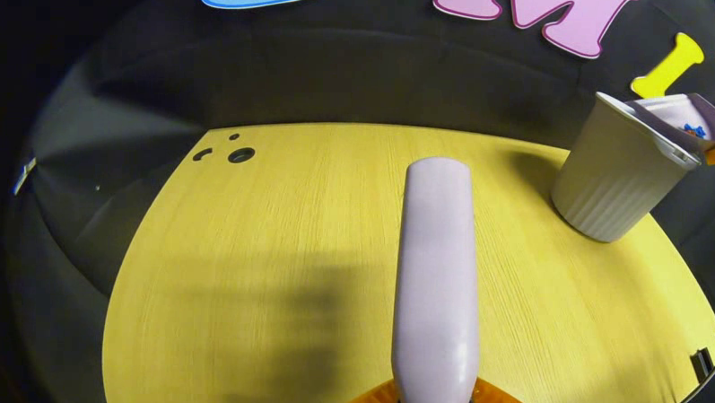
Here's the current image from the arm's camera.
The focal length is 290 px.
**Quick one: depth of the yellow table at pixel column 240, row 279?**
32.8 centimetres

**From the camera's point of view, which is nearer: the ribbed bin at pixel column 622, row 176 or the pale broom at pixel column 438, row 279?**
The pale broom

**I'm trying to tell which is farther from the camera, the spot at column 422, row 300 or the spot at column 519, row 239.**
The spot at column 519, row 239

